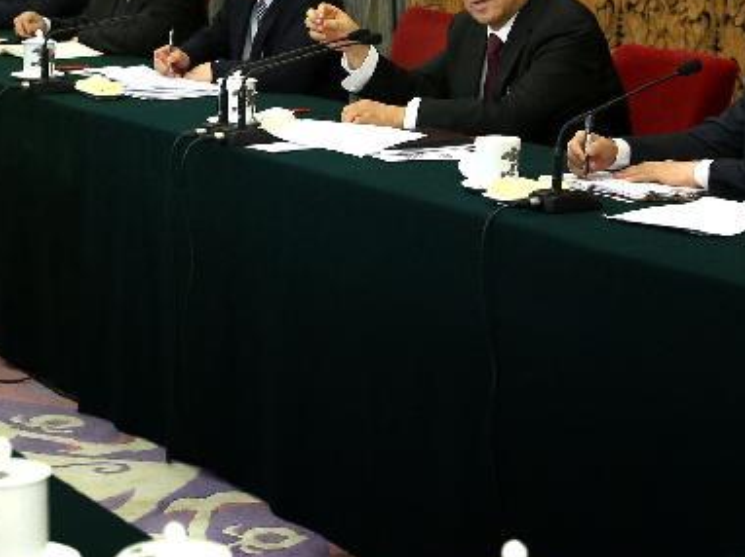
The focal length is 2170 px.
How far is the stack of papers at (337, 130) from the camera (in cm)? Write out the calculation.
Opposite edges: (259, 113), (411, 140)
Physical size ≈ 29.8 cm
Apparent size = √((411 - 259)² + (140 - 113)²) = 154 px
Depth = focal length · physical size / apparent size = 2170 · 29.8 / 154 = 419.9 cm
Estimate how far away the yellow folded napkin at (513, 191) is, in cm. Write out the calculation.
Opposite edges: (485, 188), (548, 188)
Physical size ≈ 10.1 cm
Apparent size = 548 - 485 = 63 px
Depth = focal length · physical size / apparent size = 2170 · 10.1 / 63 = 347.9 cm
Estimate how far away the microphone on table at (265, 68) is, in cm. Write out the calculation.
Opposite edges: (224, 142), (358, 28)
Physical size ≈ 34.0 cm
Apparent size = √((358 - 224)² + (142 - 28)²) = 176 px
Depth = focal length · physical size / apparent size = 2170 · 34.0 / 176 = 419.2 cm
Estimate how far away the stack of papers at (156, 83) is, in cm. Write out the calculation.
Opposite edges: (101, 74), (216, 85)
Physical size ≈ 26.6 cm
Apparent size = √((216 - 101)² + (85 - 74)²) = 116 px
Depth = focal length · physical size / apparent size = 2170 · 26.6 / 116 = 497.6 cm
